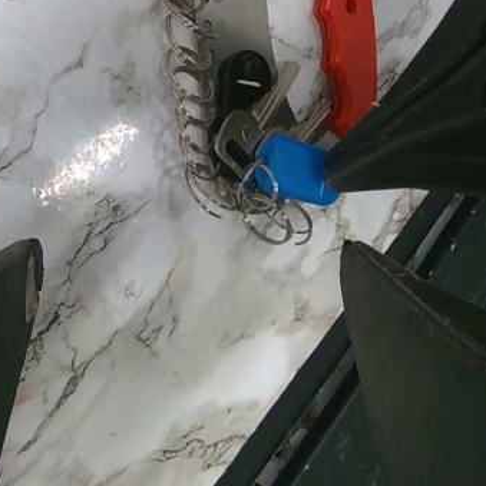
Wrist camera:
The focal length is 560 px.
end effector lateral offset to the bright red curved handle: 5.9 centimeters to the right
